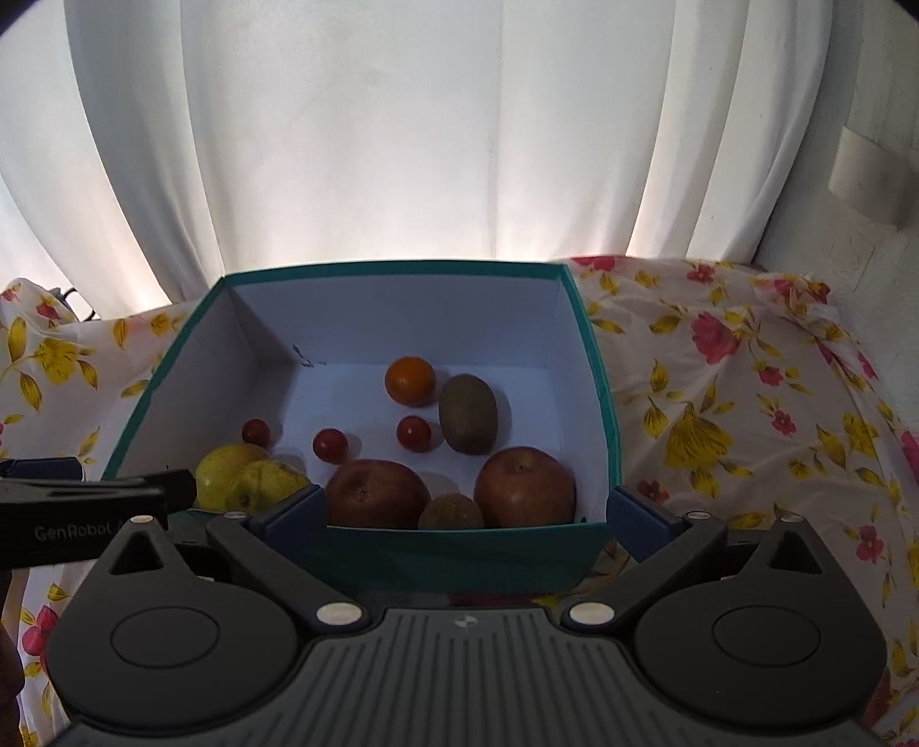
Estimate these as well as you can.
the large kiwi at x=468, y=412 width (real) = 0.044 metres
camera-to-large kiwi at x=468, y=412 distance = 0.313 metres
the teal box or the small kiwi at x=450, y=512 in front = The small kiwi
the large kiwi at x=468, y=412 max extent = 0.064 metres
